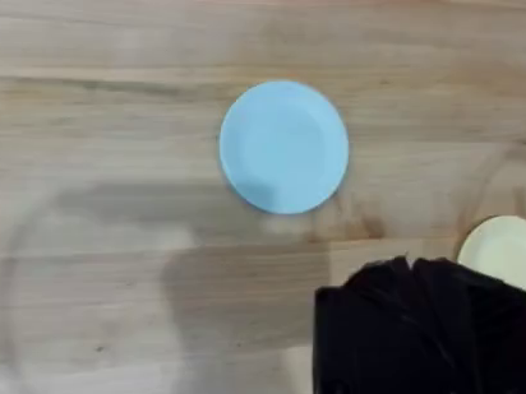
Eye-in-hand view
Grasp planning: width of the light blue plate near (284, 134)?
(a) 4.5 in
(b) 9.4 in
a
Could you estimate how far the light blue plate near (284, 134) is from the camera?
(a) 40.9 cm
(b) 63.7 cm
a
